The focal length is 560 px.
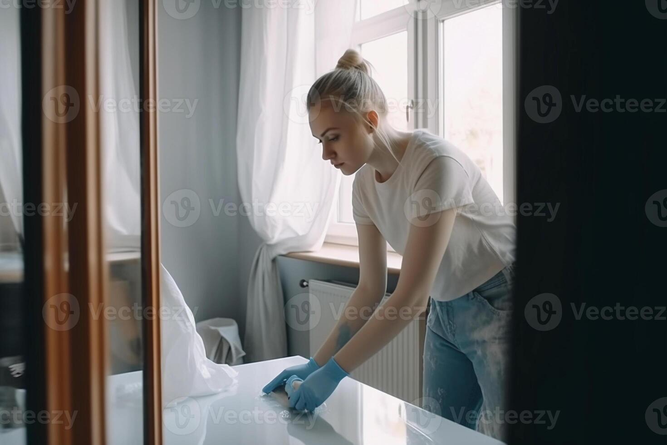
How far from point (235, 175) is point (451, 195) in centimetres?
208

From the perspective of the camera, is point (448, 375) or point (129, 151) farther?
point (448, 375)

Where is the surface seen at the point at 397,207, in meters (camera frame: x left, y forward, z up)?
(-0.14, 1.26, 0.03)

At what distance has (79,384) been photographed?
35 cm

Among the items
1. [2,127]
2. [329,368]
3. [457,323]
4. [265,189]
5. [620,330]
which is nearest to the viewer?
[620,330]

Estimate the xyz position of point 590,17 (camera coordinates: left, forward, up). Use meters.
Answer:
(-0.11, 0.25, 0.09)

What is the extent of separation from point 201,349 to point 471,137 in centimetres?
144

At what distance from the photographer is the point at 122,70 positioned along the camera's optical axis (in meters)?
0.36

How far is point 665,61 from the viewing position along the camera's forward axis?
234 millimetres

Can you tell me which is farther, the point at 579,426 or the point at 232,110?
the point at 232,110

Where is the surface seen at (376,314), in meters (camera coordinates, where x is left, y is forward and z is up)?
(-0.08, 1.09, -0.18)

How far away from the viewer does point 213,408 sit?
95 centimetres

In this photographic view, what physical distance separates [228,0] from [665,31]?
9.91 ft

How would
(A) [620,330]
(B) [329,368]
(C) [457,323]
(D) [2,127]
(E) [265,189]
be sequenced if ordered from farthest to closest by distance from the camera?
1. (E) [265,189]
2. (C) [457,323]
3. (B) [329,368]
4. (D) [2,127]
5. (A) [620,330]

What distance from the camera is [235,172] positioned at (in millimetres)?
3016

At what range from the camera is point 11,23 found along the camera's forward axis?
318mm

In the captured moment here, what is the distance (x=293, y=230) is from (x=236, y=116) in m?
0.79

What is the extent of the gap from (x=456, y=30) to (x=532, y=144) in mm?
2078

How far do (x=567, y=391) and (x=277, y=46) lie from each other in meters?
2.60

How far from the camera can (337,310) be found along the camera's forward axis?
2.33 meters

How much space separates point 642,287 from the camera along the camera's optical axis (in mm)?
245

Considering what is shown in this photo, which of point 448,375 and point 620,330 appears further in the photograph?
point 448,375

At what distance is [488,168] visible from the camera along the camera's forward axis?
6.73ft
